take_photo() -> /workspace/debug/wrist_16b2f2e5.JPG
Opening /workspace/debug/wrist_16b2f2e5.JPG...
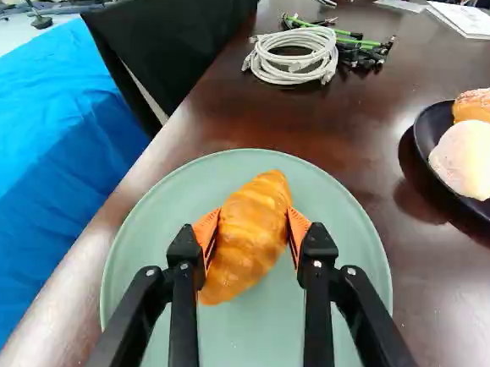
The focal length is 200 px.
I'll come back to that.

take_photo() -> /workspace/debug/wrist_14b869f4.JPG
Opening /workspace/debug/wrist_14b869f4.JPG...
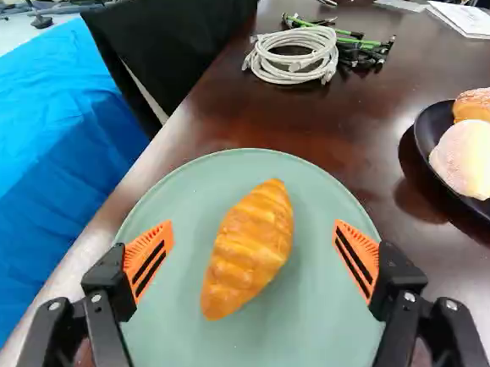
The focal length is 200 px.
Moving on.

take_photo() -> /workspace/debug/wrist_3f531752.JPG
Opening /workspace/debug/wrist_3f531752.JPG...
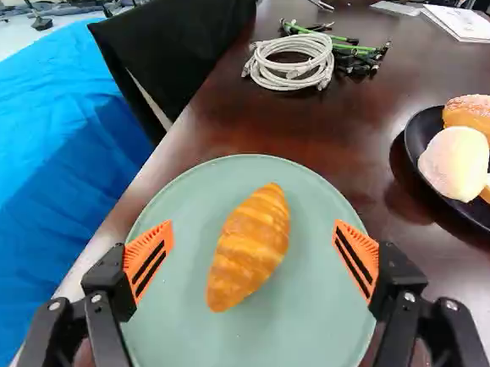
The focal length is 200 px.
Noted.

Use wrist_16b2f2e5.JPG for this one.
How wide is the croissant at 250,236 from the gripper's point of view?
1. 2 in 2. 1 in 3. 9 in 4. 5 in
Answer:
1
